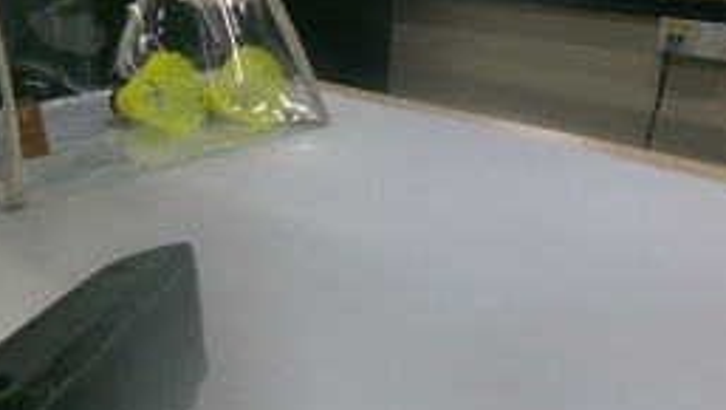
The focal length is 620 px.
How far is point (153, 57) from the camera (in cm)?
42.7
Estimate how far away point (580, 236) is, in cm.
34.2
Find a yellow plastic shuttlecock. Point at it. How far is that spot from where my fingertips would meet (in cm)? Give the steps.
Where the fingertips would meet: at (487, 270), depth: about 11.2 cm
Yellow plastic shuttlecock: at (159, 97), depth: about 42.8 cm
Ahead = object depth - fingertip depth = 42.8 - 11.2 = 31.6 cm
Right of the fingertips: about -20.4 cm
Down from the fingertips: about -9.7 cm
Distance = sqrt(ahead^2 + right^2 + down^2) = sqrt(31.6^2 + (-20.4)^2 + (-9.7)^2) = 38.8 cm
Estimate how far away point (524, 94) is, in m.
1.533
